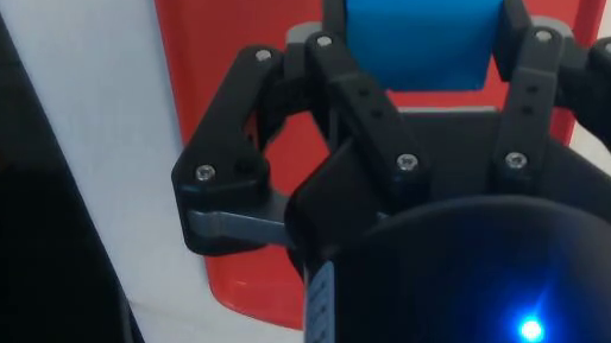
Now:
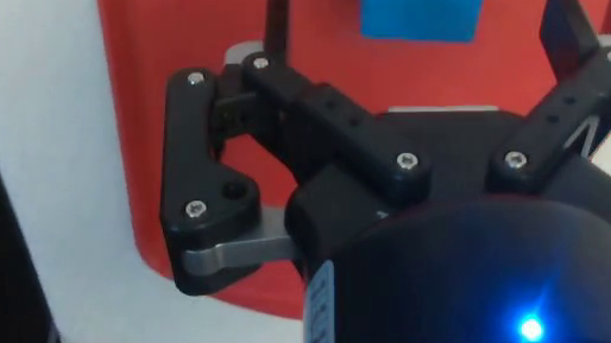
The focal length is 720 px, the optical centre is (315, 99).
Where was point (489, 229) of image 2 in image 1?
on the gripper
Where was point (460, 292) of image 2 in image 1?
on the gripper
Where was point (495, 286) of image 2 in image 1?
on the gripper
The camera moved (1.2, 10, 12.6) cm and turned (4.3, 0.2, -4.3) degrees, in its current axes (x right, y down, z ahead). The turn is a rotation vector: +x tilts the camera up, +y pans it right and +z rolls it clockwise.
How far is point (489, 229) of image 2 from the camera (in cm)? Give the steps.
Same point in image 1: it moves with the camera, so can't triangulate
Depth by eye ≈ 11.4 cm
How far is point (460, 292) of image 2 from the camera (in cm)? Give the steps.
Same point in image 1: it moves with the camera, so can't triangulate
Depth by eye ≈ 10.5 cm
